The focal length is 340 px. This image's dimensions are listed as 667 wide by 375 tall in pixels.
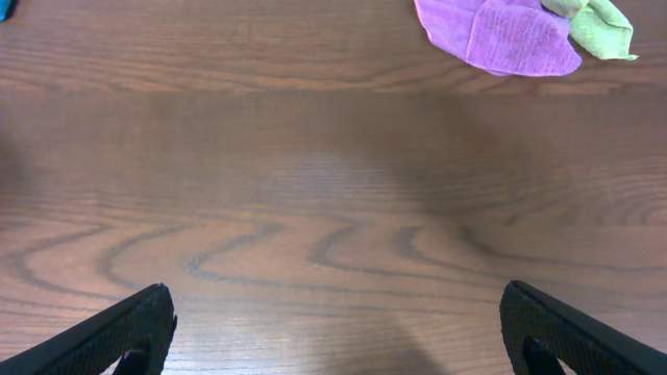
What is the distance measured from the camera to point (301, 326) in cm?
35.3

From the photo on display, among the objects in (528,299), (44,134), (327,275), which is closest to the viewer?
(528,299)

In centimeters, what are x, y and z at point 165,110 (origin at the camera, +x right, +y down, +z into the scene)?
(-21.2, -9.6, 43.1)

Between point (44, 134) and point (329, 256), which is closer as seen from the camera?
point (329, 256)

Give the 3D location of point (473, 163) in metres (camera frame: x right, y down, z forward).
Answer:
(0.176, -0.028, 0.416)

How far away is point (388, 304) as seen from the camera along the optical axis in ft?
1.18

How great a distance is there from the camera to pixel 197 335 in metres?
0.35

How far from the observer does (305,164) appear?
1.349 feet

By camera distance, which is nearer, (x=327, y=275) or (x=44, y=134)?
(x=327, y=275)

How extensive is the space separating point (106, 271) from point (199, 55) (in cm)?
29.4

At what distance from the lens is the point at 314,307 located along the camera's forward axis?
35.9 centimetres

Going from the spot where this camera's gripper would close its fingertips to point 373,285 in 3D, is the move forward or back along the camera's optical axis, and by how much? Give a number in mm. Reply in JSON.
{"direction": "forward", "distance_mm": 272}

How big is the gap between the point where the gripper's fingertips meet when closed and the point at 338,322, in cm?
28.1

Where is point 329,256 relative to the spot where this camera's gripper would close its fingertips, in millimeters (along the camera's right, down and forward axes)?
(0, 44, 281)

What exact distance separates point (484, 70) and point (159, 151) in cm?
43.7

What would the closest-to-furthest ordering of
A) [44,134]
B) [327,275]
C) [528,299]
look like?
[528,299] → [327,275] → [44,134]

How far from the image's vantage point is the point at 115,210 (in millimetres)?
388

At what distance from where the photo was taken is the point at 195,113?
1.414 feet

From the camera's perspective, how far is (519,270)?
37.5cm

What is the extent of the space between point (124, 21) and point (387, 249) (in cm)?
48.0

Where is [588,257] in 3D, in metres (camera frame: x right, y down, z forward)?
(0.293, 0.082, 0.380)

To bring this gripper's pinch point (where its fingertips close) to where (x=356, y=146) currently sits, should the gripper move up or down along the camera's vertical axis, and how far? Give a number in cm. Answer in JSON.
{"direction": "up", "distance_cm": 8.4}

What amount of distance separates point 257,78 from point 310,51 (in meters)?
0.08

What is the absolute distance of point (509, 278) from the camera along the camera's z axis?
372 millimetres

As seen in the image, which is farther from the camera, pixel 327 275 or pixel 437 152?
pixel 437 152

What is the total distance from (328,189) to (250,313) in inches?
6.33

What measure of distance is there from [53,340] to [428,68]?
477 mm
